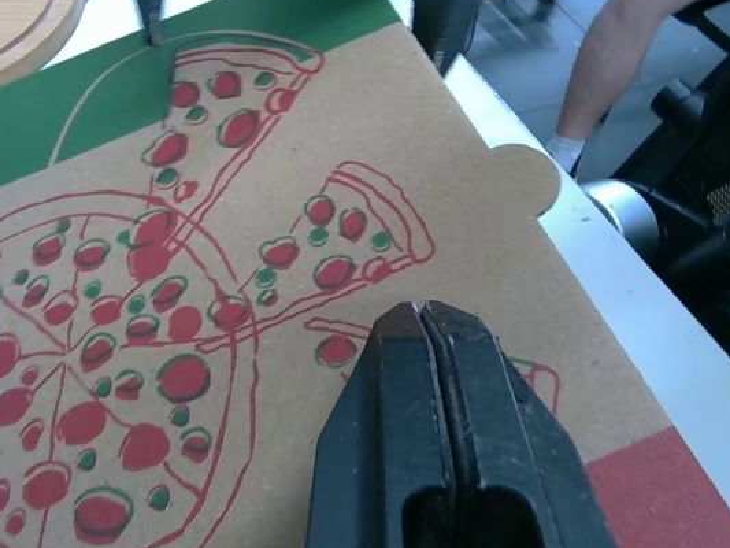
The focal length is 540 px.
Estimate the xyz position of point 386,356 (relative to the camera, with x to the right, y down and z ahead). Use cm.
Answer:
(0.3, 1.1, 7.5)

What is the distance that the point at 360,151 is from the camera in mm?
131

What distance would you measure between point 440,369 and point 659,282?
19.3 centimetres

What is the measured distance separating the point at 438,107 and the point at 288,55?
49 millimetres

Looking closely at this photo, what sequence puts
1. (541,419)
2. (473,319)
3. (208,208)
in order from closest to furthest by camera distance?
(541,419) → (473,319) → (208,208)

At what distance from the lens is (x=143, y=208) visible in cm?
13.7

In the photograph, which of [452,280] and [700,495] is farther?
[452,280]

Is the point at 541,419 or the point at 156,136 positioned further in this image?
the point at 156,136

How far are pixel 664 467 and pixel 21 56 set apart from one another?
1.060 feet

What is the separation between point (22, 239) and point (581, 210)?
0.709 ft

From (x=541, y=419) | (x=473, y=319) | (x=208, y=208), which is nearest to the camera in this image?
(x=541, y=419)

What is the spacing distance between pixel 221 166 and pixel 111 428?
6.7cm

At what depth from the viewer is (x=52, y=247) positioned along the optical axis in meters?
0.137

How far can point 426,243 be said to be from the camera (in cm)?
11.5

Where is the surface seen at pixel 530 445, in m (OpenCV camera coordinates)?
(0.019, 0.020, 0.062)

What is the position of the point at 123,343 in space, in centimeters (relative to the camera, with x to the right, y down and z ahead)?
(-5.3, 1.5, 12.0)

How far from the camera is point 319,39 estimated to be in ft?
0.499

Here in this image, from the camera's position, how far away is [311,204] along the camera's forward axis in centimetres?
12.7

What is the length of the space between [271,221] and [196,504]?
62 millimetres

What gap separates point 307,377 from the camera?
10.6 cm

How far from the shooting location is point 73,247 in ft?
0.445

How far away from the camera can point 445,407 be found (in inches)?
2.62

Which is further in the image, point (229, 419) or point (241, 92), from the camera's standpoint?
point (241, 92)
